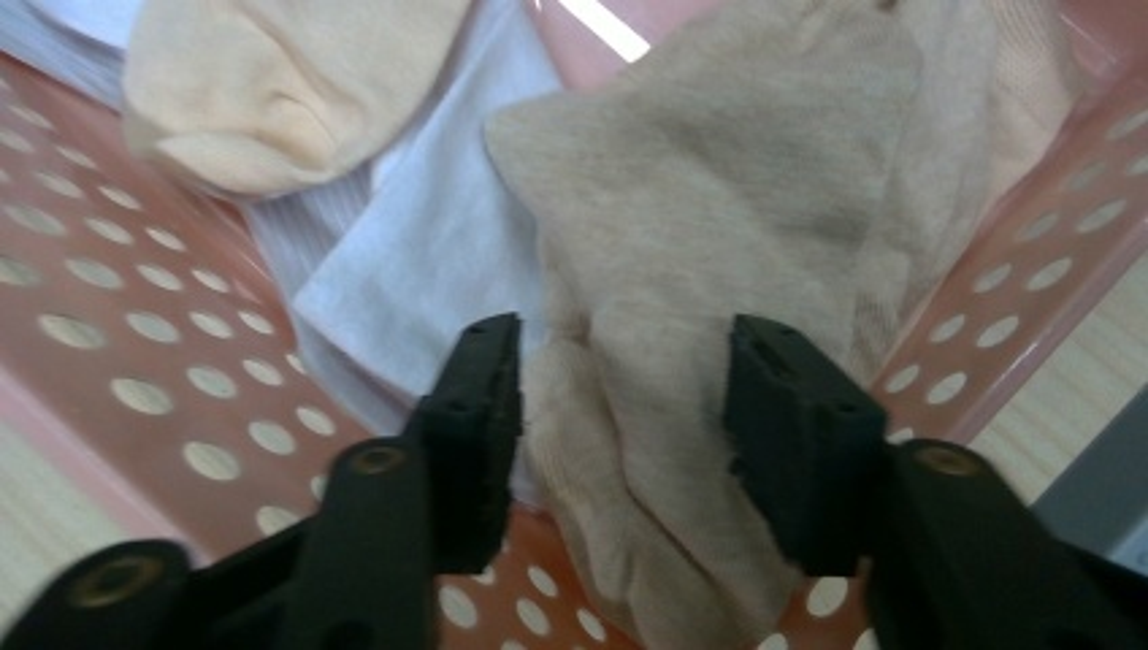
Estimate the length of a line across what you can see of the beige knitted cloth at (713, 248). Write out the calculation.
Actual size ≈ 9.8 cm
Edge pixels: (493, 122), (888, 348)
Size in pixels = √((888 - 493)² + (348 - 122)²) = 455 px
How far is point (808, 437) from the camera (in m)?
0.068
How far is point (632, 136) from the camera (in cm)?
10.8
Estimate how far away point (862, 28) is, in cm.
11.5
